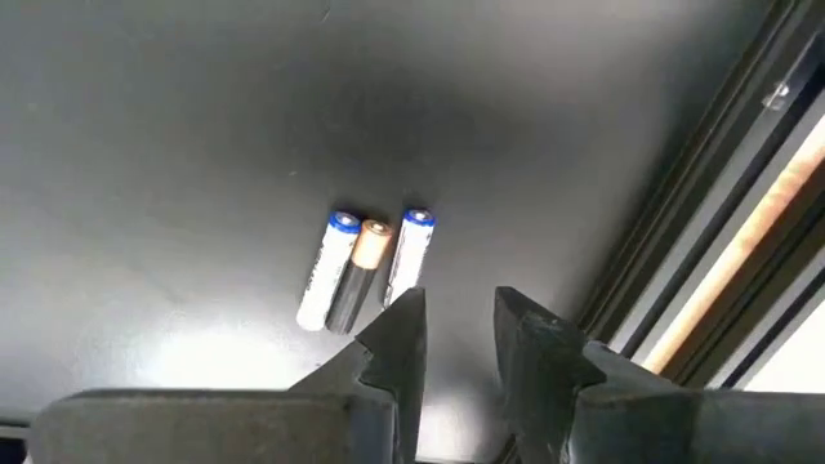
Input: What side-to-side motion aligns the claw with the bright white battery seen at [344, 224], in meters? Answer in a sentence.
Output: Compared with the fingertips, the bright white battery seen at [344, 224] sits off to the side by 0.032 m left.
